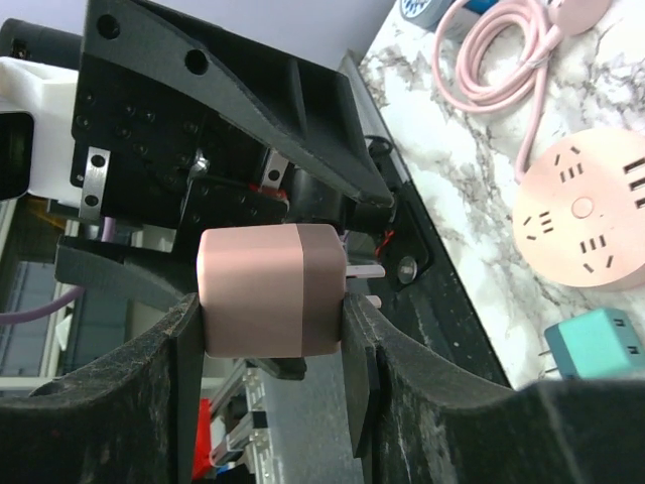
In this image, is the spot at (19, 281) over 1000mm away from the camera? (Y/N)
Y

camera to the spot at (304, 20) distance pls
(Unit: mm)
Roughly 629mm from the viewpoint.

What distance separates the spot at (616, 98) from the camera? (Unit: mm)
322mm.

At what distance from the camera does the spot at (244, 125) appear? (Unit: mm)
143mm or so.

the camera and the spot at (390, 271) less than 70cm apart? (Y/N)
Y

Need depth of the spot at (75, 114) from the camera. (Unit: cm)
The camera is 16.7cm from the spot at (75, 114).

